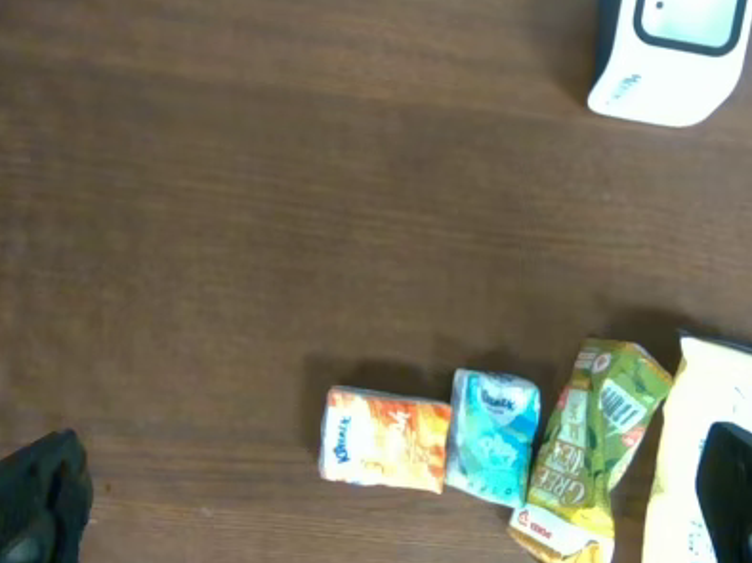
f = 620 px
How about the small teal packet located at 497,399, does it exceed 70 millimeters across?
Options: Yes | No
=> No
Tell me how long the small teal packet located at 497,399 is, end to end.
Options: 106 millimeters | 72 millimeters | 48 millimeters | 33 millimeters
=> 72 millimeters
